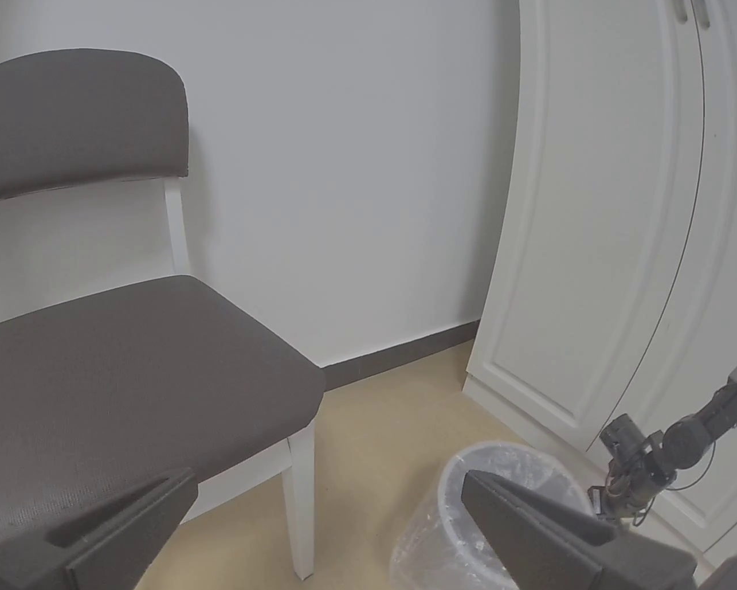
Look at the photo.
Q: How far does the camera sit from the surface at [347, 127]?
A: Estimated at 0.617 m.
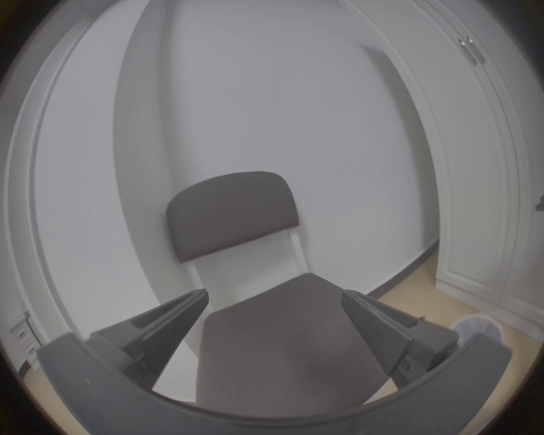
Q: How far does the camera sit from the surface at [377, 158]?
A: Estimated at 0.611 m.
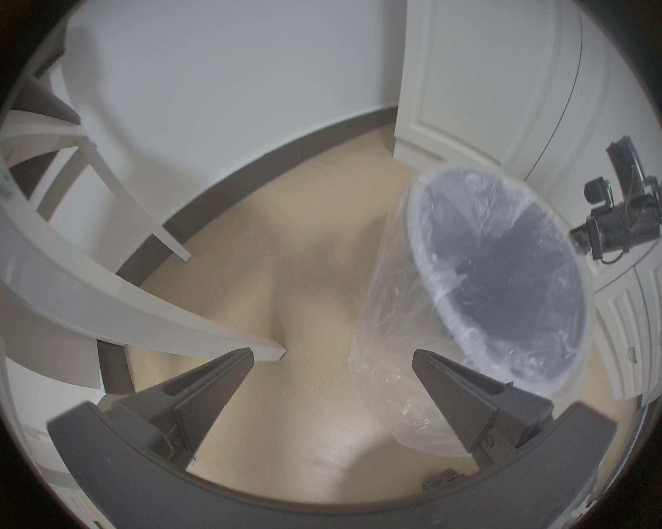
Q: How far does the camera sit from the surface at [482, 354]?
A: Estimated at 0.072 m.
